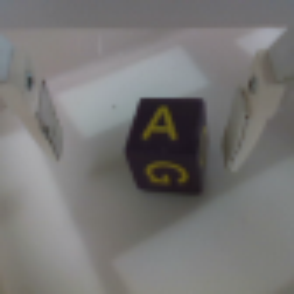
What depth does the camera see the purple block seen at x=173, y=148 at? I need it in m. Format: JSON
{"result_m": 0.14}
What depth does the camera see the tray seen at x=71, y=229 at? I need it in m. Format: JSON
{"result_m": 0.16}
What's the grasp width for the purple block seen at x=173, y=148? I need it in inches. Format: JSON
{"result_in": 1}
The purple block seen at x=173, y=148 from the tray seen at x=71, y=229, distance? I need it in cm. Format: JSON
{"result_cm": 6}
